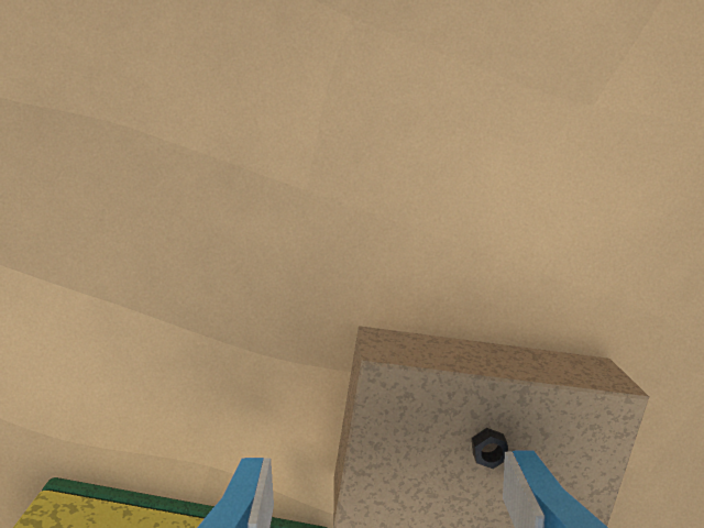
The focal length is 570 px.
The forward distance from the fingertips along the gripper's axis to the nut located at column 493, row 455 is 0.7 cm.
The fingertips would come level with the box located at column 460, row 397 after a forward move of 0.8 cm.
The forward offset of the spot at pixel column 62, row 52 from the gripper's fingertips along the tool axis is 3.1 cm.
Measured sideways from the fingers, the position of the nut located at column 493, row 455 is 3.2 cm to the right.
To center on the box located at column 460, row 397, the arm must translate right.
